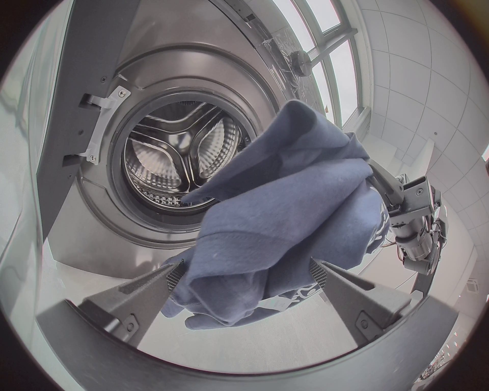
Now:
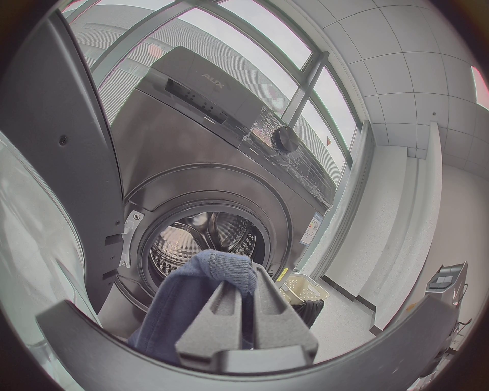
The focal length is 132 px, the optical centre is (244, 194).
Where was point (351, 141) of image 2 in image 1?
[347, 119]
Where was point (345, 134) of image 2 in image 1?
[343, 111]
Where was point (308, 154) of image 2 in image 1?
[316, 90]
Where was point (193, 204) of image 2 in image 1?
[191, 89]
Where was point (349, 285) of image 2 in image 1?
hidden
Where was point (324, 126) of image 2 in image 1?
[327, 93]
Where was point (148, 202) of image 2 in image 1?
[140, 79]
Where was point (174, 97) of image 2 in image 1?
out of view
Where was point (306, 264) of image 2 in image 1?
hidden
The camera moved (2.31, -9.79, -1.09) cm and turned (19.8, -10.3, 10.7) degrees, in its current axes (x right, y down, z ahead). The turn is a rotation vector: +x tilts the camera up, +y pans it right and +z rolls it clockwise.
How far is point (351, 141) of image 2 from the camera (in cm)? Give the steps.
In image 1: (347, 119)
Lens distortion: too large to triangulate
Depth ≈ 184.5 cm
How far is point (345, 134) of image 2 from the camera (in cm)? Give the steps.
In image 1: (343, 111)
Lens distortion: too large to triangulate
Depth ≈ 170.7 cm
